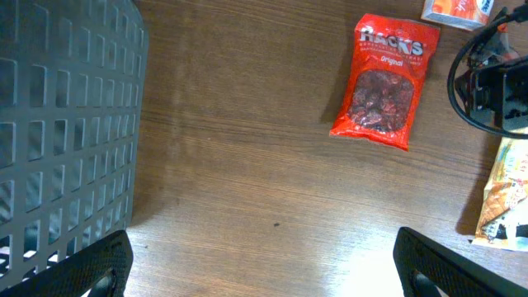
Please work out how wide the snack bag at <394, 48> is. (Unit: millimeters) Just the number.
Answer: 96
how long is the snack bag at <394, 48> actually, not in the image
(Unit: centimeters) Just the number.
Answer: 15.9
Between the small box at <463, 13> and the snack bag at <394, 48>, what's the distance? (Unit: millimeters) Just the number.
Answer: 92
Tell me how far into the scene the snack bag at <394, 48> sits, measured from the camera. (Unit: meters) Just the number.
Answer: 0.345
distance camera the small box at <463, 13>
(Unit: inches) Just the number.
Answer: 13.2
